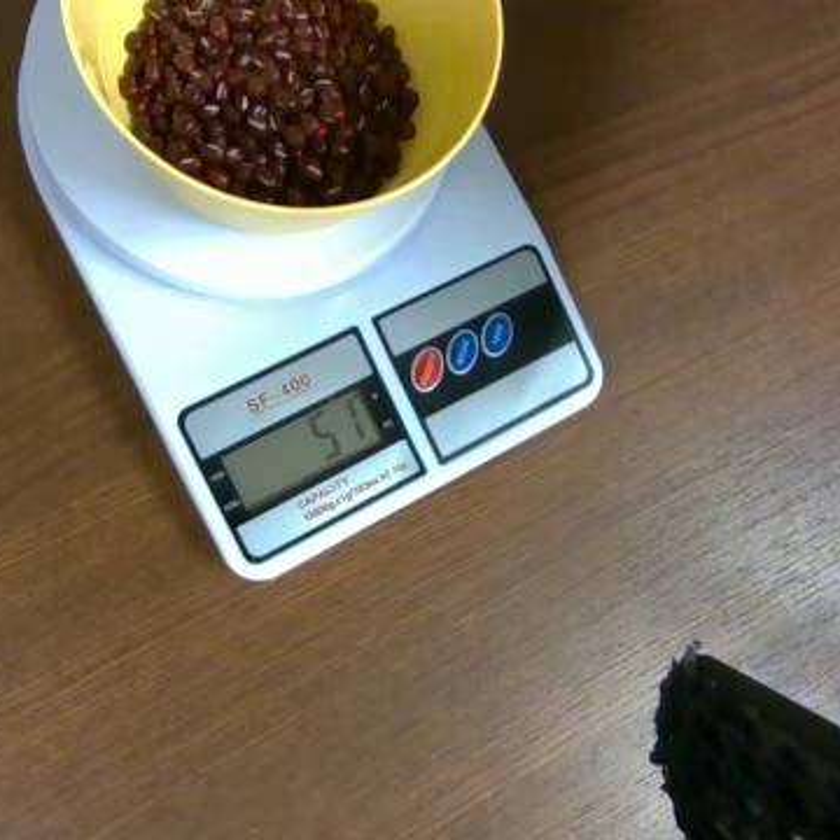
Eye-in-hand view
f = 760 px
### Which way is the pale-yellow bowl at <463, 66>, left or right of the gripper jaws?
right

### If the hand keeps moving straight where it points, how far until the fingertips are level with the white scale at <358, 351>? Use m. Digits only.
0.170

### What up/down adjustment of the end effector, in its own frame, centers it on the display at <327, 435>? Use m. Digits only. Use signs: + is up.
-0.044

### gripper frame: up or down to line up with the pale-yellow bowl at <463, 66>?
up

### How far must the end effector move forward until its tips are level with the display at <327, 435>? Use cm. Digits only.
15.5

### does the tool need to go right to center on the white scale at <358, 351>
yes

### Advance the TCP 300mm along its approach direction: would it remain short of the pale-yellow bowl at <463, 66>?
no

